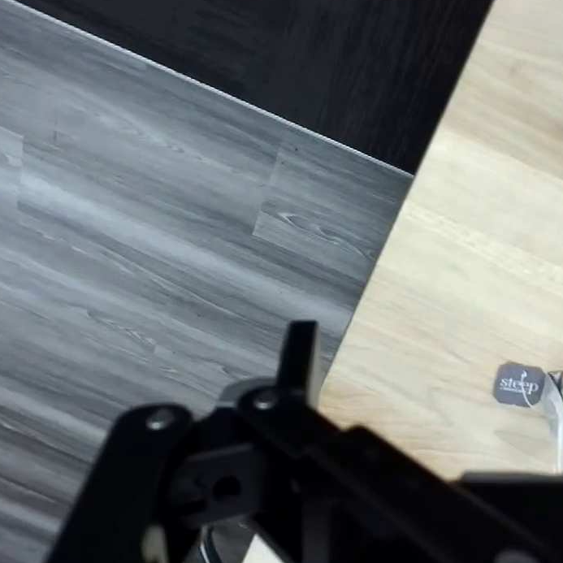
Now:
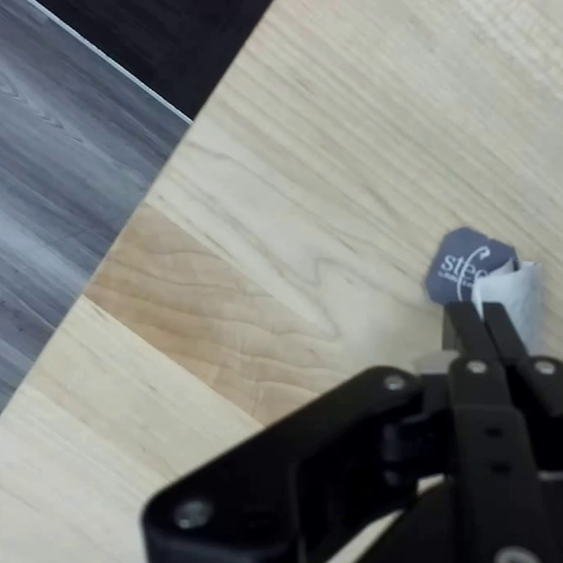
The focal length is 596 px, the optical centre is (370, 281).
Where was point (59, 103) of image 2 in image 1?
[175, 132]
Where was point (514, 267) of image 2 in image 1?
[542, 379]
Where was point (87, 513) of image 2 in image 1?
hidden
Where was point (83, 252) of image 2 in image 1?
[228, 246]
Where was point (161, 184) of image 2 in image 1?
[335, 366]
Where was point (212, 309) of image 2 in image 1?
[378, 420]
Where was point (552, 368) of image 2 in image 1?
on the gripper
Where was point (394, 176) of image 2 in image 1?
[462, 343]
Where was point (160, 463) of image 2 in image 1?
hidden
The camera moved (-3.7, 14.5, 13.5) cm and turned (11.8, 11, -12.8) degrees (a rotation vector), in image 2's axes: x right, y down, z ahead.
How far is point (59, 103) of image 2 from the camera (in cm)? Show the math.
Match in image 1: (175, 132)
Lens distortion: small
Corrected for the turn = (175, 132) rotated by (-11.8, -11, 12.8) degrees = (76, 197)
Shift in y = 197 - 103 = 94 px
Pixels from centre = 197 - 281 = -84 px
Depth = (focal length * move down - pixels from centre * move ahead) / shift = (596 * 14.5 - (-84) * 13.5) / 94 = (8642 - (-1134)) / 94 = 9776 / 94 = 104.0 cm
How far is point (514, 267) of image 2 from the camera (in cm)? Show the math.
Match in image 1: (542, 379)
Lens distortion: small
Corrected for the turn = (542, 379) rotated by (-11.8, -11, 12.8) degrees = (390, 530)
Shift in y = 530 - 267 = 263 px
Pixels from centre = 530 - 281 = 249 px
Depth = (focal length * move down - pixels from centre * move ahead) / shift = (596 * 14.5 - 249 * 13.5) / 263 = (8642 - 3361.5) / 263 = 5280.5 / 263 = 20.1 cm
